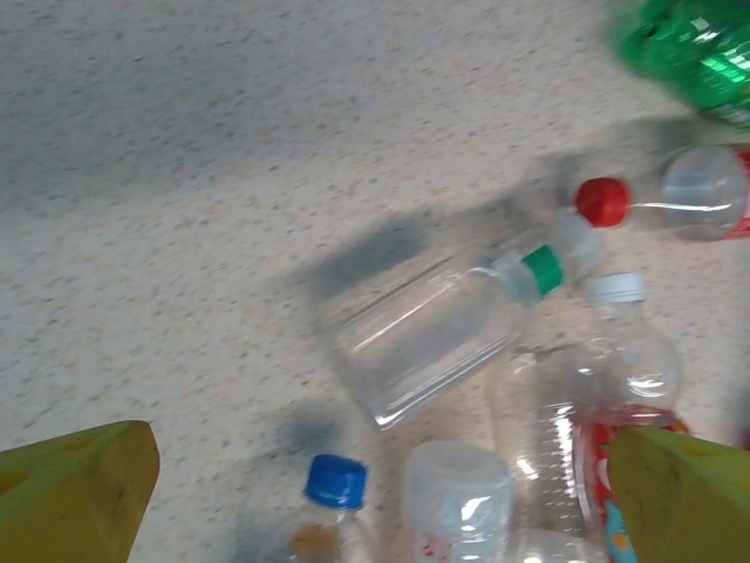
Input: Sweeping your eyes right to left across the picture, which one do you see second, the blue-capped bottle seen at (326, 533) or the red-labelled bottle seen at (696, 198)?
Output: the blue-capped bottle
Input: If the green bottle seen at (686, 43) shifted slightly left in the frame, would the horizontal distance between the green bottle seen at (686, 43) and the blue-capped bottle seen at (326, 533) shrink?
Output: yes
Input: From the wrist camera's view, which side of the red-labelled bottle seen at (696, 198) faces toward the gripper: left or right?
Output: left
